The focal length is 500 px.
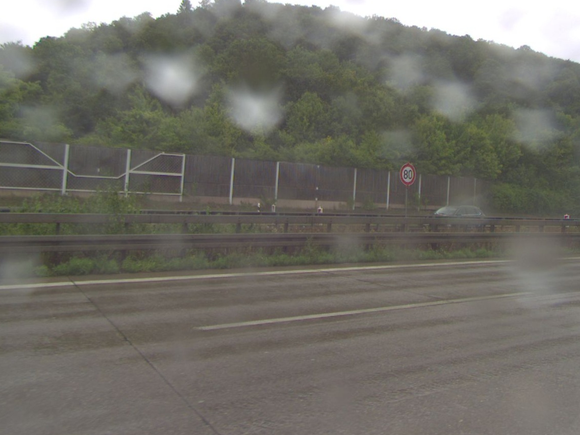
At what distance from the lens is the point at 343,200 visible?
44385mm

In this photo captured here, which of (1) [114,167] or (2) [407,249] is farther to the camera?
(1) [114,167]

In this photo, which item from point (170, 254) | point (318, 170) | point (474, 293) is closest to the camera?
point (474, 293)

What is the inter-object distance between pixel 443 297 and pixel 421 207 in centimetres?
1018

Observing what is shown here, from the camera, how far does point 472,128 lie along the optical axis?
55281mm

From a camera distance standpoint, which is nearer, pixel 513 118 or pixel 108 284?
pixel 108 284

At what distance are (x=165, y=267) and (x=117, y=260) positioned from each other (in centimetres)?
98

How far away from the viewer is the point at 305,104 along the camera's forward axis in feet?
176

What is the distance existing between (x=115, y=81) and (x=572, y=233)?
241 ft

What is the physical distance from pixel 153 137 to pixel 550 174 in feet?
164

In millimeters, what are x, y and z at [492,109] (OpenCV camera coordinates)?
(28194, -14497, 70367)

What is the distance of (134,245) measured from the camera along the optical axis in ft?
34.1

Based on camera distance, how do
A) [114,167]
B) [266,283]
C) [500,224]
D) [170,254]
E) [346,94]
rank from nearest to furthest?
[170,254] → [266,283] → [500,224] → [114,167] → [346,94]

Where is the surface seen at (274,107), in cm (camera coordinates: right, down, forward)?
(-166, -1108, 5250)

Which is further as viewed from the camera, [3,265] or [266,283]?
[266,283]

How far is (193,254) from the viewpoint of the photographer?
35.4 feet

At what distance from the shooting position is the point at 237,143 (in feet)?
138

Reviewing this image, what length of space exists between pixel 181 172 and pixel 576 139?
55.7 metres

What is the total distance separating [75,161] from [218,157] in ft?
33.5

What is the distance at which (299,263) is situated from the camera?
1195cm

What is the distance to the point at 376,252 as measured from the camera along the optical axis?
1339 cm

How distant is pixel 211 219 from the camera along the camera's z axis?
11.7m

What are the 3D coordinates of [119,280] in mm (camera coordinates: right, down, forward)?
(-3452, 1229, 10150)
